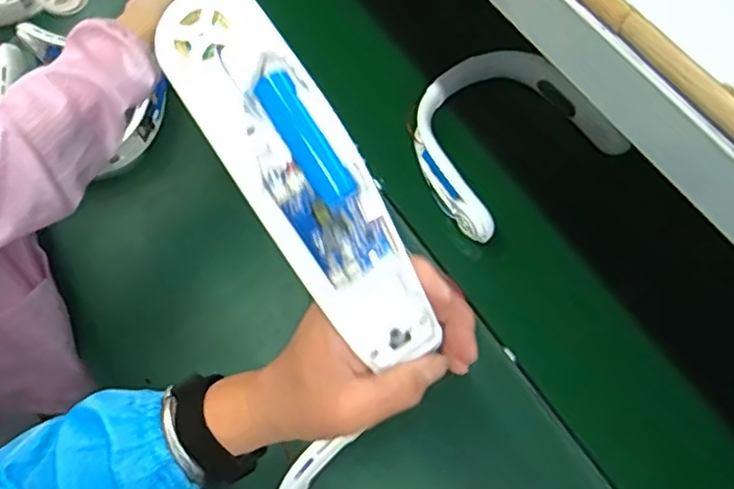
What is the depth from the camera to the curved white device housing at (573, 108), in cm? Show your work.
Edge pixels: (437, 204), (593, 104)
Physical size parallel to the image plane ≈ 22.6 cm
Apparent size = √((593 - 437)² + (204 - 104)²) = 185 px
Focal length ≈ 640 px
Distance = focal length · physical size / apparent size = 640 · 22.6 / 185 = 78.2 cm
